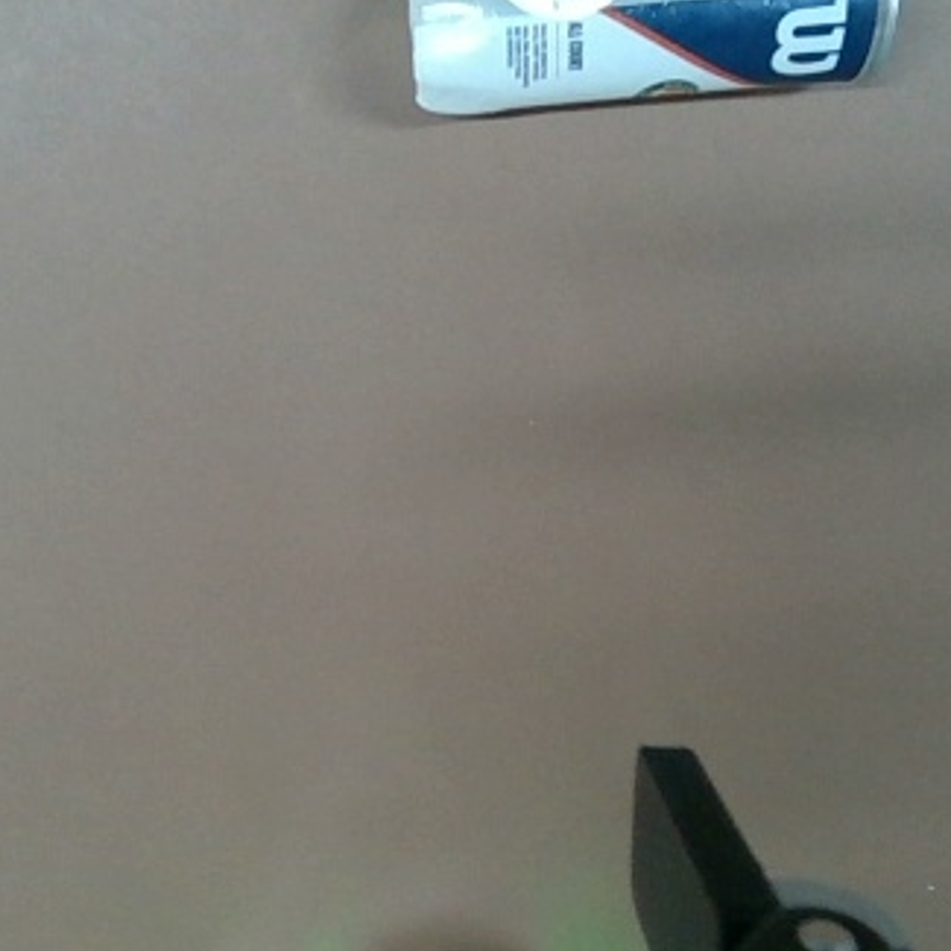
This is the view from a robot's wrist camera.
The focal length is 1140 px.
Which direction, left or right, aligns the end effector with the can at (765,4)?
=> It's right for the can.
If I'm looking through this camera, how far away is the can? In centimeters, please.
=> About 49.7 cm from the camera.
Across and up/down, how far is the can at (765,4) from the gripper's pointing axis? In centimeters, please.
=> The gripper should go 18.1 cm to the right and 19.8 cm up.
